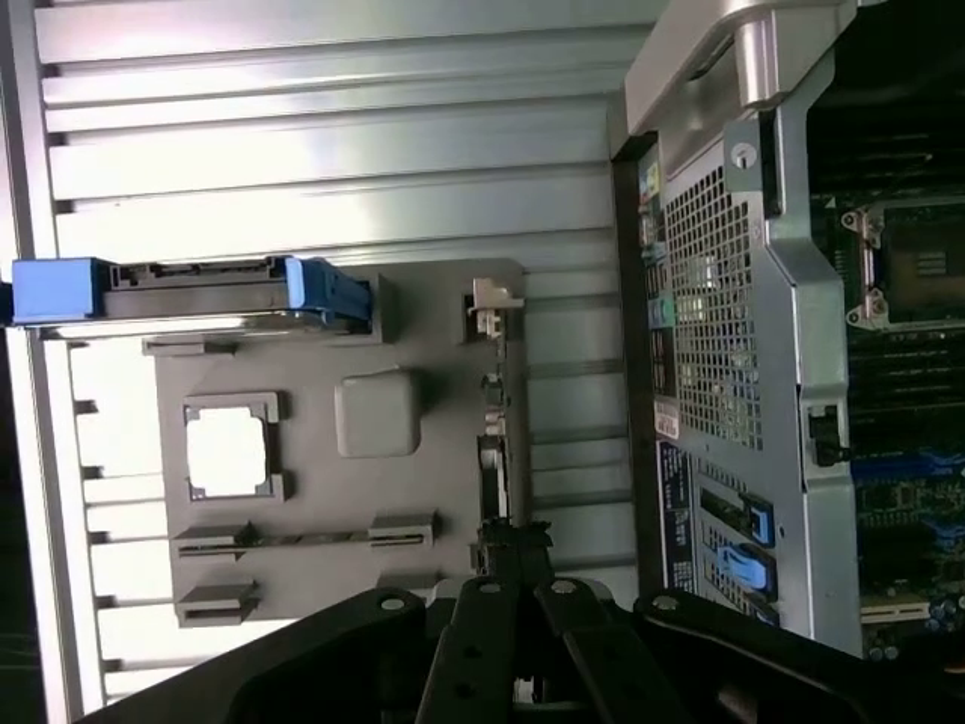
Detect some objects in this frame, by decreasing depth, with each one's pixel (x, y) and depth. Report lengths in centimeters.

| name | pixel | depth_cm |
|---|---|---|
| green circuit board | [912, 543] | 34.4 |
| metal computer case | [735, 317] | 23.1 |

